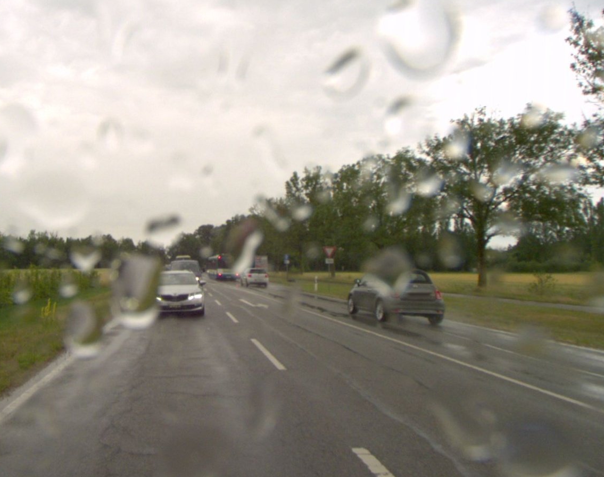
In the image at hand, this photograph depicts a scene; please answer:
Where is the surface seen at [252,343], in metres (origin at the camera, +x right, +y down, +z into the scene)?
(-1.10, 2.17, 9.87)

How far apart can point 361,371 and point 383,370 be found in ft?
1.17

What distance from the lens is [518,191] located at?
3243cm

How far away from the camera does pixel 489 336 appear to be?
12.0 metres

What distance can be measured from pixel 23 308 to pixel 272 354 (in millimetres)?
15201

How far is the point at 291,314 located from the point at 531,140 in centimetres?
2362

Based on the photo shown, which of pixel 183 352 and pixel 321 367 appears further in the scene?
pixel 183 352

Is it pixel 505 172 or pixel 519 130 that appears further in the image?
pixel 505 172

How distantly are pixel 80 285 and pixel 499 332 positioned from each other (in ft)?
92.4

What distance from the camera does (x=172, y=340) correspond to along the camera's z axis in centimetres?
1027

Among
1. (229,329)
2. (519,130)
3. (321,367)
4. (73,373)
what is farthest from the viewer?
(519,130)

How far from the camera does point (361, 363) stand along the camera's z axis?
816cm

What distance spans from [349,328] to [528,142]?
20.7 metres

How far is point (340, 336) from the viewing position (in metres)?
11.4

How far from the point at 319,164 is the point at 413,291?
1887 inches

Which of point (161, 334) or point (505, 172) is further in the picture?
point (505, 172)

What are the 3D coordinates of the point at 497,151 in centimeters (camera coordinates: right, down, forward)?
(956, -441, 2907)

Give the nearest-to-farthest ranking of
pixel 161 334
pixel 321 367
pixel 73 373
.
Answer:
pixel 73 373 < pixel 321 367 < pixel 161 334

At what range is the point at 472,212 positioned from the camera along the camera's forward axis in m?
32.7

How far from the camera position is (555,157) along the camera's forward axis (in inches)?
1234

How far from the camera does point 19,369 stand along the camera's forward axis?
6.44 meters

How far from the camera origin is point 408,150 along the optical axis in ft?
108

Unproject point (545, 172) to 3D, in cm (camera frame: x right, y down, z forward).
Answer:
(1335, -369, 3305)
